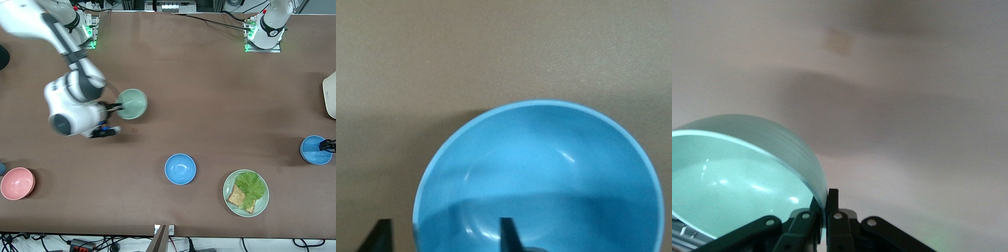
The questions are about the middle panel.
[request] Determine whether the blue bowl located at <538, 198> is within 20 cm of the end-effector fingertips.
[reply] Yes.
